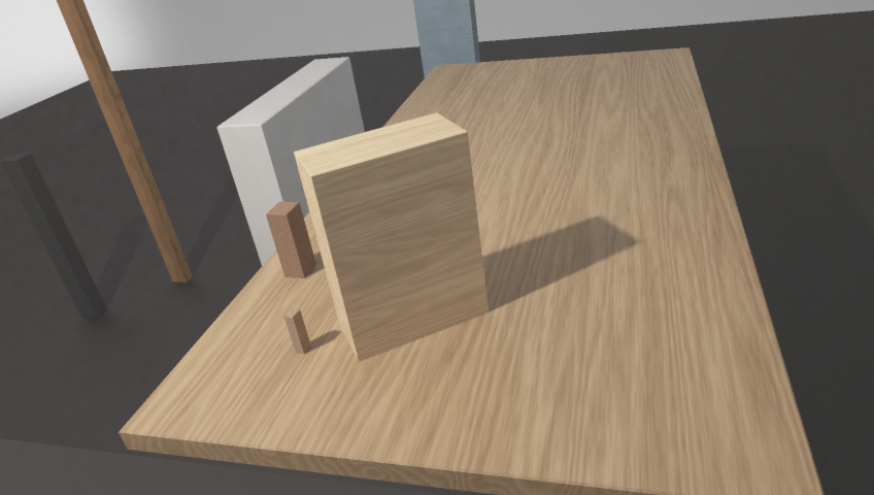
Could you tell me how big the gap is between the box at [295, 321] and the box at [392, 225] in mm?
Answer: 42 millimeters
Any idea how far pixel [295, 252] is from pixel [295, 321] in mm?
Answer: 173 millimeters
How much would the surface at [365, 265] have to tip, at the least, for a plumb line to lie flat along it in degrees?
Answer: 0°
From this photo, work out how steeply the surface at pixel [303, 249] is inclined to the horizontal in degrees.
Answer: 90°
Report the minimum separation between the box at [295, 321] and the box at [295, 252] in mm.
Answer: 154 millimeters
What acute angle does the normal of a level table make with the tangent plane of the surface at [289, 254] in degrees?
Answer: 0°
